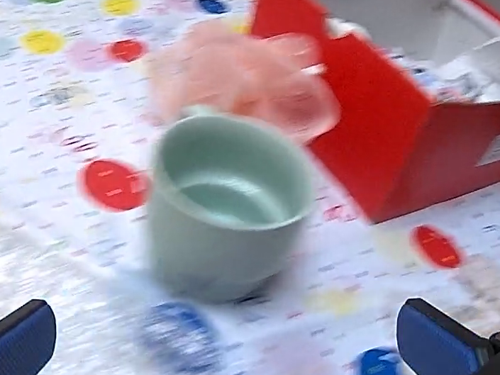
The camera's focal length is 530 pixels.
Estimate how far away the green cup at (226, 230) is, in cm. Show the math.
True size ≈ 10.4 cm
Edges: (217, 302), (241, 118)
Size in pixels = √((241 - 217)² + (302 - 118)²) = 186 px
Distance = focal length · true size / size in pixels = 530 · 10.4 / 186 = 29.6 cm
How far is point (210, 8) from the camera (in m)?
0.598
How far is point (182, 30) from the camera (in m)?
0.539
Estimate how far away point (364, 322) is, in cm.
30.6
